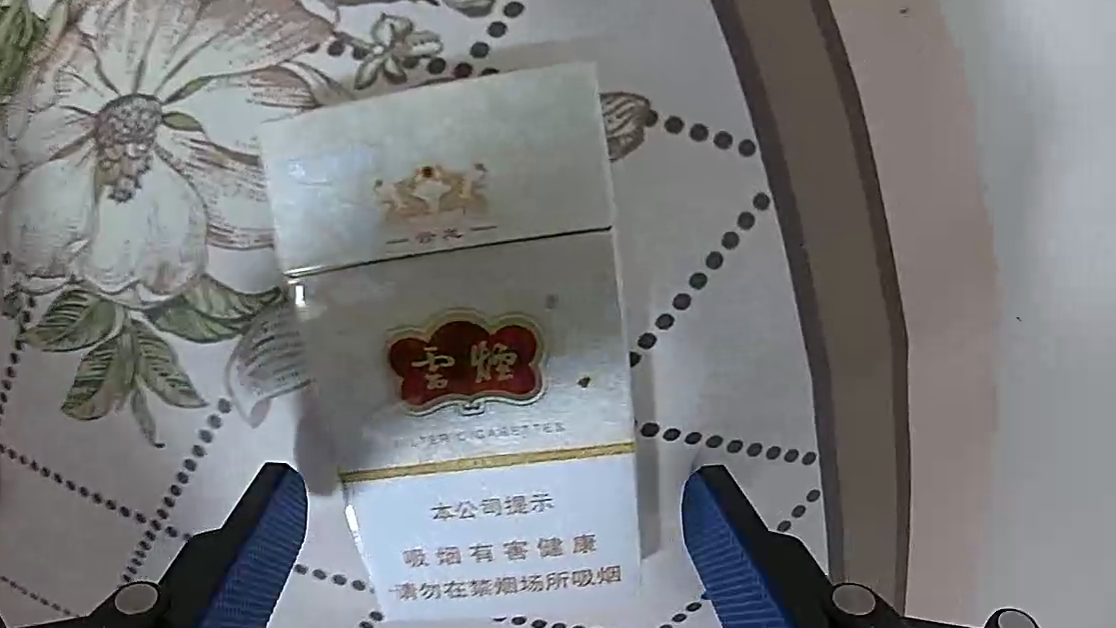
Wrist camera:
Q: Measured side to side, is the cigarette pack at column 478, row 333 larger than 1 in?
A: yes
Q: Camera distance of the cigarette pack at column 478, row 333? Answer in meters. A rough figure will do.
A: about 0.15 m
